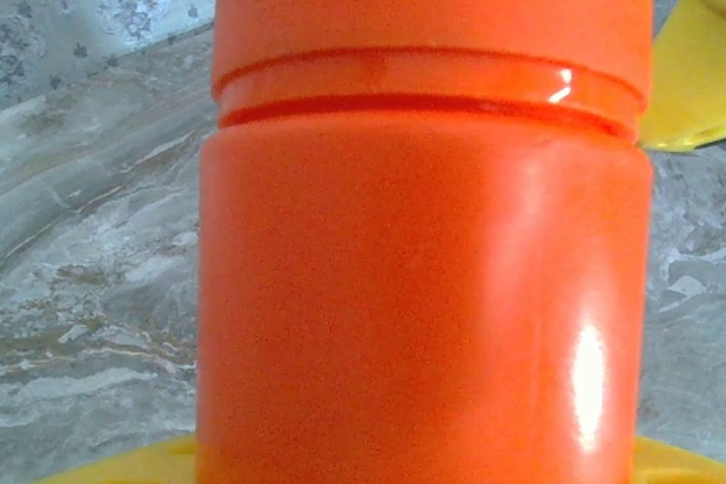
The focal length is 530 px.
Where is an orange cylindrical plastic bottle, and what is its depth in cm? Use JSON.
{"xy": [425, 175], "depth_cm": 4.7}
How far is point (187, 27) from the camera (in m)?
0.520
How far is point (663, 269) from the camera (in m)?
0.452
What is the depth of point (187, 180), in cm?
40.7
